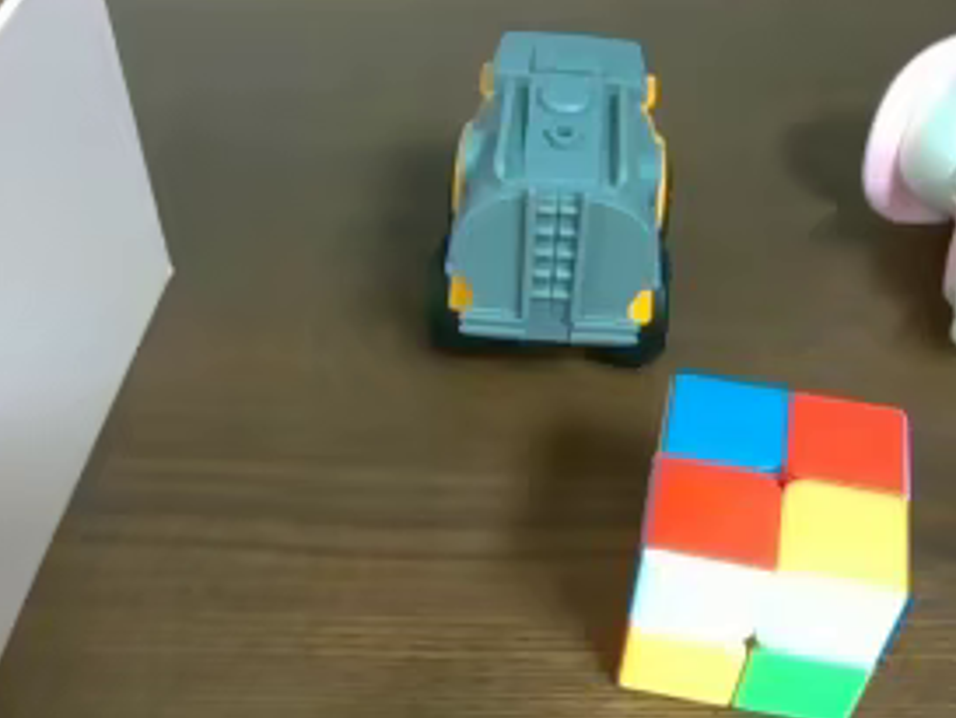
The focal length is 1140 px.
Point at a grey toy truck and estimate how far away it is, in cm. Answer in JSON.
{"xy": [558, 187], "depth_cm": 26.1}
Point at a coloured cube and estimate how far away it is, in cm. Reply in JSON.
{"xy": [772, 548], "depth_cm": 21.0}
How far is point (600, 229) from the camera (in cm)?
26.6
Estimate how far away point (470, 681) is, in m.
0.24
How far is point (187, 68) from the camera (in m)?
0.41
